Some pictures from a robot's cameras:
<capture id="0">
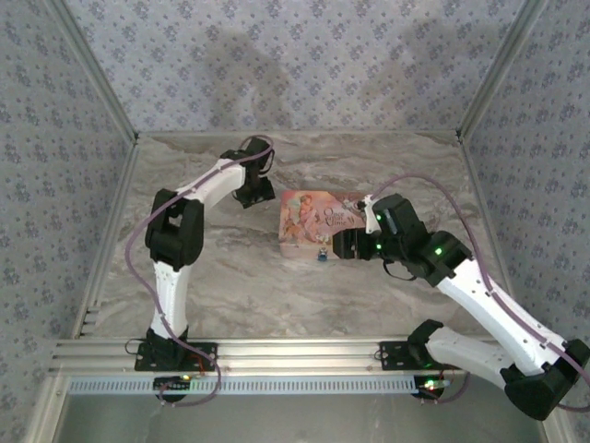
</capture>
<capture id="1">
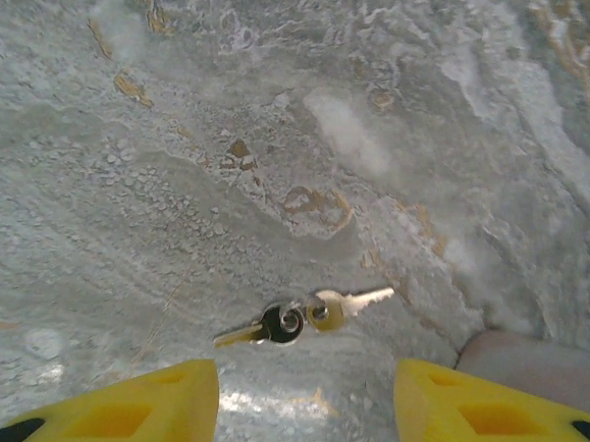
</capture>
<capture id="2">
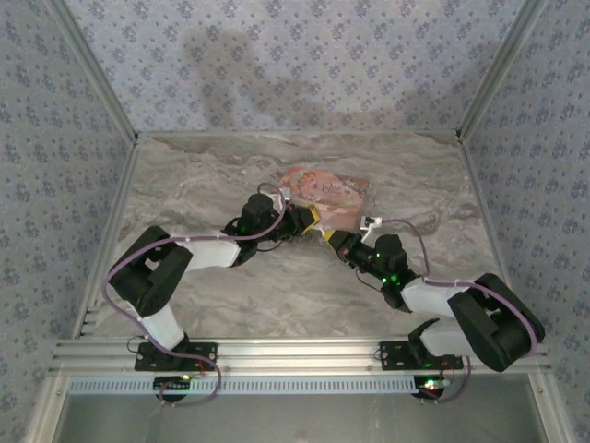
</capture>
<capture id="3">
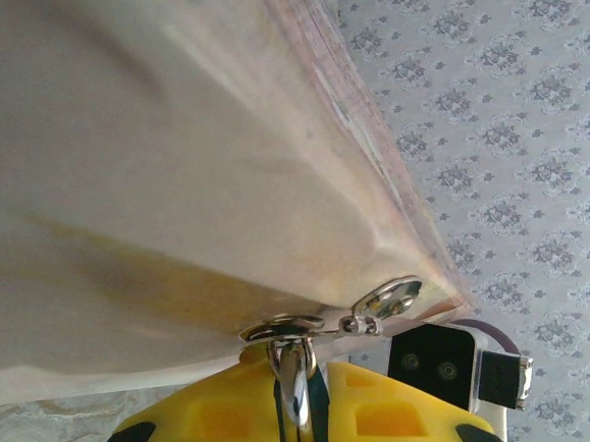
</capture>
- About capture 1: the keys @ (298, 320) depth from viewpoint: 13.3 centimetres
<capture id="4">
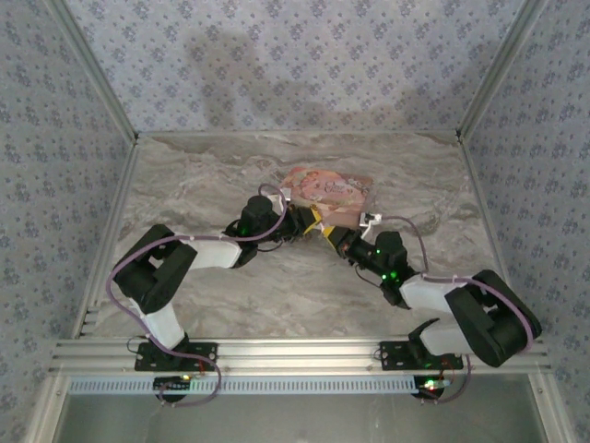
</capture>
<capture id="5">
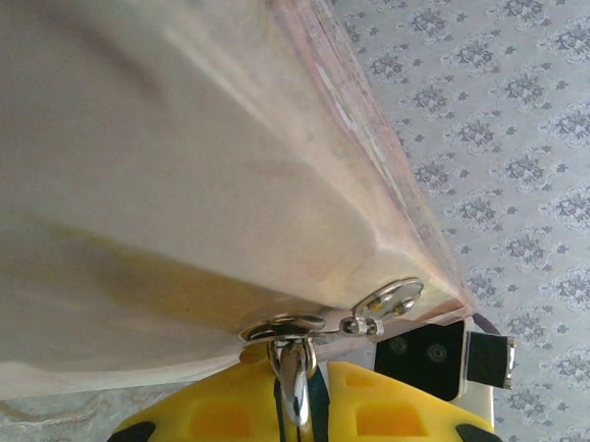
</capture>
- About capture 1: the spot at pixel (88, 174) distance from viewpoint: 11.5 centimetres
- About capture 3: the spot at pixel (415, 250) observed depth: 7.0 centimetres
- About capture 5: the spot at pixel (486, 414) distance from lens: 17.8 centimetres
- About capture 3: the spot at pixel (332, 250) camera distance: 6.2 centimetres
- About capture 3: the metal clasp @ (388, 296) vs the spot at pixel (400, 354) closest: the metal clasp @ (388, 296)
